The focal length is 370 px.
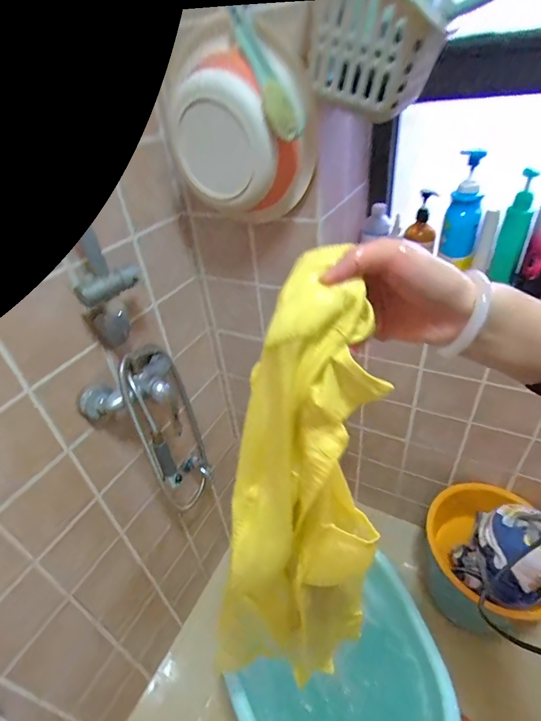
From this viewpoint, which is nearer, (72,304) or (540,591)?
(72,304)

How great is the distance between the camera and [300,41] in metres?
0.507

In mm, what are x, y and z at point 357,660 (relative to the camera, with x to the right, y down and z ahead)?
(205, 706, 878)

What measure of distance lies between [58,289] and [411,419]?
38.82 inches

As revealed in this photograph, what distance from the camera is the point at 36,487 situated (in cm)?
66.0

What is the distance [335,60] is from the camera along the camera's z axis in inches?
18.69

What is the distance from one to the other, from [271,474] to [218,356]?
71.2 cm

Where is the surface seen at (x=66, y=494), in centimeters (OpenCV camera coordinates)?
(-39.2, 25.9, 71.8)

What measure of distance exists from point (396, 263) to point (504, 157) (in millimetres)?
722

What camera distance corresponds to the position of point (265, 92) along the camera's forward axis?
0.524m

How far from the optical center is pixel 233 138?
0.567 metres

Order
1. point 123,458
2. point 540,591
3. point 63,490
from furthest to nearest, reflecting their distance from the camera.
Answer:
point 540,591
point 123,458
point 63,490

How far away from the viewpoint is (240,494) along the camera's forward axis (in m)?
0.370

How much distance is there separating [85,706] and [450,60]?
1614 millimetres

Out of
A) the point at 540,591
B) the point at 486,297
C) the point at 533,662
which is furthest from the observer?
the point at 533,662

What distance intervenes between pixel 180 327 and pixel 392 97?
640 millimetres

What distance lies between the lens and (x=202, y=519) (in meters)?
1.174

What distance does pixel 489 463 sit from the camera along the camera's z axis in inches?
43.46

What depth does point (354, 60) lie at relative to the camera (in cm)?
45.8

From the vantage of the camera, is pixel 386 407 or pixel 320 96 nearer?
pixel 320 96

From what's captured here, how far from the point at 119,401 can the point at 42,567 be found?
13.49 inches

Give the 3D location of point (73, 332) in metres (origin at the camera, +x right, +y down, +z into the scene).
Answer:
(-0.349, -0.050, 0.659)

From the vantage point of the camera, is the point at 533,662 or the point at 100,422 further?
the point at 533,662
